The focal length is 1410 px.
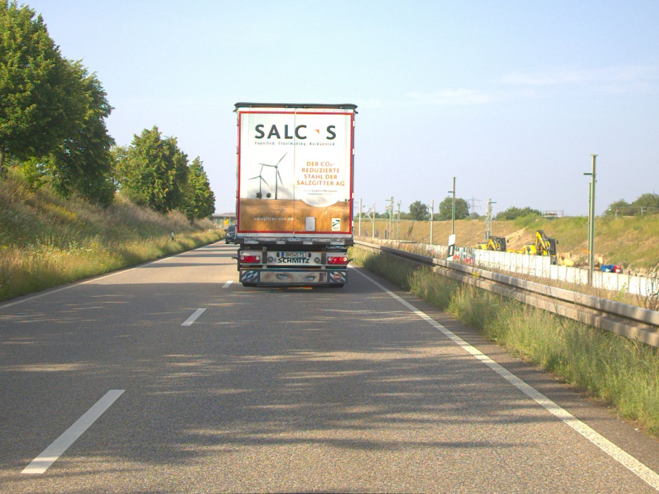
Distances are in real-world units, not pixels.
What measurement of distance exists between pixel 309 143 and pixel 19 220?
21.8 meters

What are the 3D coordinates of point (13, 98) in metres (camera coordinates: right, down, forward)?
(-13.17, -6.17, 58.72)

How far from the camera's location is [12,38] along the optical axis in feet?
194

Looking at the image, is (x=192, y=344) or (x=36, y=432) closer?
(x=36, y=432)

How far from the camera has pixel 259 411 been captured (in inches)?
443

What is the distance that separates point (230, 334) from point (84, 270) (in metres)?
18.2

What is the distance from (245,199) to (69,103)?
32003mm

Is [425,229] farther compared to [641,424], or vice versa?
[425,229]

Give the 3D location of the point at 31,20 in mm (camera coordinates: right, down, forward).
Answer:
(-12611, -9499, 59440)

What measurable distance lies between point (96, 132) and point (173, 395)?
2459 inches

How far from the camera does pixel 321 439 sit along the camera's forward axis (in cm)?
994

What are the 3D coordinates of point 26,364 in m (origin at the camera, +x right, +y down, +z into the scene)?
(-3.20, 1.23, 14.86)

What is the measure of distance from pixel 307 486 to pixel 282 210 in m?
21.3

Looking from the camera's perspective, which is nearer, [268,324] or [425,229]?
[268,324]

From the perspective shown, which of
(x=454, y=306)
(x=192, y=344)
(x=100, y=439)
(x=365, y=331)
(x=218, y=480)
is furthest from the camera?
(x=454, y=306)

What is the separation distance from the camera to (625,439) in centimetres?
1003

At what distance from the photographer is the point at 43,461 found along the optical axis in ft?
29.2

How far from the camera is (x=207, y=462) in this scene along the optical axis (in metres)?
8.93

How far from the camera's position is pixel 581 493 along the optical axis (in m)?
8.02

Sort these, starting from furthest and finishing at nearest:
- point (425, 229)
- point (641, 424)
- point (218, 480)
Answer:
point (425, 229), point (641, 424), point (218, 480)

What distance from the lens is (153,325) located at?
2046 cm

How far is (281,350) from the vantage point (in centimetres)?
1674

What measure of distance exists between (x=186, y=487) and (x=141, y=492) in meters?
0.29
